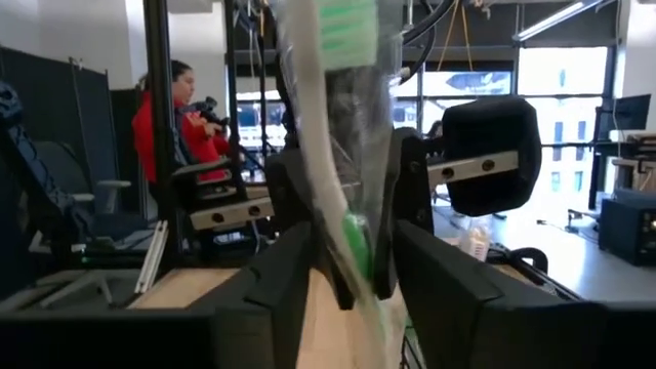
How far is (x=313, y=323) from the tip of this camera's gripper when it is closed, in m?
0.437

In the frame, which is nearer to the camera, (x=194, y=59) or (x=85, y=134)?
(x=85, y=134)

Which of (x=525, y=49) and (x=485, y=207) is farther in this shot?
(x=525, y=49)

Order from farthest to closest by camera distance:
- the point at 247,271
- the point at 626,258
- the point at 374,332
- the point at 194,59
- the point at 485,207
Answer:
1. the point at 194,59
2. the point at 626,258
3. the point at 485,207
4. the point at 374,332
5. the point at 247,271

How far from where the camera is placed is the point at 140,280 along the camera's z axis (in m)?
0.620

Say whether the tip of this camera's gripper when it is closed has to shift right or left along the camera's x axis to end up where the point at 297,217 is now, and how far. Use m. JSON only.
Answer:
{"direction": "left", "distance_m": 0.023}

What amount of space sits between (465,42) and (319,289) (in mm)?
4297

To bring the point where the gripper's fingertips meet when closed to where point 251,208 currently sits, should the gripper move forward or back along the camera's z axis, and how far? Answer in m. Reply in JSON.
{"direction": "forward", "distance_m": 0.076}

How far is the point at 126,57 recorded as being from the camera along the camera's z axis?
328.6 centimetres

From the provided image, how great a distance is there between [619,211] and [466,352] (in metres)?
3.622

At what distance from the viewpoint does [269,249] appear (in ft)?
0.274

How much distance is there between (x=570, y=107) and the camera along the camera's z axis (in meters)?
3.955

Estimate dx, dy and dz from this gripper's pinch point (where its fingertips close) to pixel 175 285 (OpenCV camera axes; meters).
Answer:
(-0.294, 0.178, 0.518)

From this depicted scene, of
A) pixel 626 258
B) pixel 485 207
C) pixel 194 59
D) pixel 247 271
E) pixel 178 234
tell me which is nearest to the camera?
pixel 247 271

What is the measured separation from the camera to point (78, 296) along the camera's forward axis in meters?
2.233

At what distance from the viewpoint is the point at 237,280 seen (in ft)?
0.222

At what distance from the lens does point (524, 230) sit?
344.8cm

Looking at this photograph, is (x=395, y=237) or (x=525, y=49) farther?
(x=525, y=49)

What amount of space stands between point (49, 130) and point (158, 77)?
102.88 inches

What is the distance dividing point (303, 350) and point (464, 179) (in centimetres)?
36.3

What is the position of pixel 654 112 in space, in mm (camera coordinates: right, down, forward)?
(3141, -660, 3166)

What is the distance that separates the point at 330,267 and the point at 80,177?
3.031 m

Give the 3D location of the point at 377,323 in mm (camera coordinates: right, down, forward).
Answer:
(15, 42, 99)

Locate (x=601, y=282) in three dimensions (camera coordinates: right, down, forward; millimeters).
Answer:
(1888, 693, 2266)

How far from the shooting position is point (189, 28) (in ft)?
11.567

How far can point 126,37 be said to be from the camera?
128.85 inches

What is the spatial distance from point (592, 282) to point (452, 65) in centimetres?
286.9
